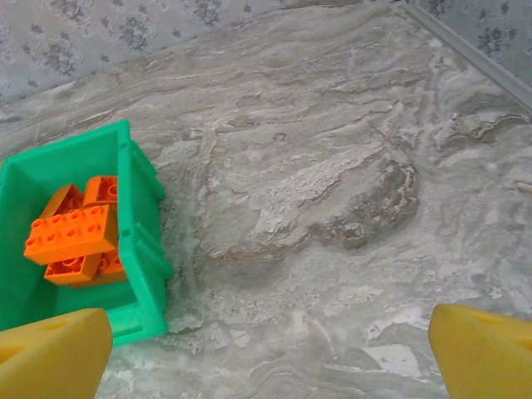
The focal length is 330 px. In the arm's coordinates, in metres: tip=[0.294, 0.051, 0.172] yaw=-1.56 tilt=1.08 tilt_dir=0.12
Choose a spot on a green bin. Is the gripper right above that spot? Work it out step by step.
Green bin: at (137, 242)
Going straight down, the gripper lands at: (318, 385)
Gap right in the image ~ -0.108 m
Gap up in the image ~ 0.082 m
Image right, in the arm's axes = (cos(yaw), sin(yaw)) = (cos(-1.56), sin(-1.56)) = (0.011, -1.000)
Image up, in the arm's axes = (-sin(yaw), cos(yaw)) = (1.000, 0.011)
Move = gap right * image right + gap up * image up = -0.108 * (0.011, -1.000) + 0.082 * (1.000, 0.011) = (0.081, 0.109) m
New position = tip + move = (0.294, 0.051) + (0.081, 0.109) = (0.375, 0.160) m
Distance to move = sqrt(0.081**2 + 0.109**2) = 0.136 m
Lined up (within 0.02 m)? 0.136 >= 0.02, so no
